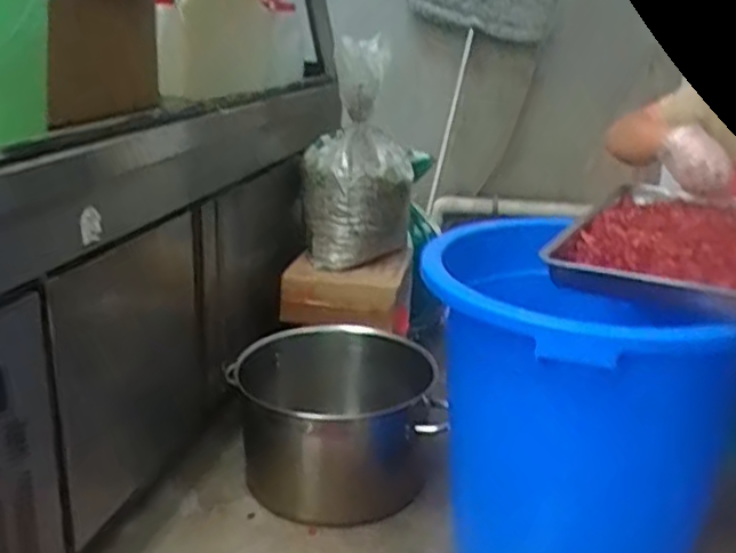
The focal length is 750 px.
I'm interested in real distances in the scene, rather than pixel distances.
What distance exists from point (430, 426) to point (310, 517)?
0.302 m

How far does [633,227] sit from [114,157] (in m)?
0.813

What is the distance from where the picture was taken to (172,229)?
1359 mm

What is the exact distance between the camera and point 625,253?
116.6cm

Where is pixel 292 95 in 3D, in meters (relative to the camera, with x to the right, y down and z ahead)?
(-0.182, -0.434, 1.807)

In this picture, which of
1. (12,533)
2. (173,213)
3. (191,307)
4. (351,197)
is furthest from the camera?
(351,197)

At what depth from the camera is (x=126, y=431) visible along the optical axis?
4.804 ft

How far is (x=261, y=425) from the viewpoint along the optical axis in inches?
57.71

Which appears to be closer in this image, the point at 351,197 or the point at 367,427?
the point at 367,427

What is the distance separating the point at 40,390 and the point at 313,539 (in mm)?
630

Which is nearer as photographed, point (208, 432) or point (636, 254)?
point (636, 254)

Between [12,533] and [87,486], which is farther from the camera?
[87,486]

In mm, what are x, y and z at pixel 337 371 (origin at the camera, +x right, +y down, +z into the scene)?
(-69, 218, 1721)

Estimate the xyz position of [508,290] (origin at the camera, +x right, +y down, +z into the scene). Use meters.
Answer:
(0.262, 0.027, 1.409)

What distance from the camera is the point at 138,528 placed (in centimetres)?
143.3

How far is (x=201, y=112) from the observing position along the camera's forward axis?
1.383m

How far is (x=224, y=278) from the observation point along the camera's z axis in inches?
70.46

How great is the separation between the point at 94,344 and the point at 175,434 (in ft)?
1.136

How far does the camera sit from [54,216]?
98.5 cm

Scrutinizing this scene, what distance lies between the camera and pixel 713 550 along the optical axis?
1.444 metres

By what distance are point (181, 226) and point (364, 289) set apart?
55.3cm

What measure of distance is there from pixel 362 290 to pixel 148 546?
742mm

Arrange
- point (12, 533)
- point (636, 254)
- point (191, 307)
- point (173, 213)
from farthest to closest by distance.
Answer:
point (191, 307) → point (173, 213) → point (636, 254) → point (12, 533)
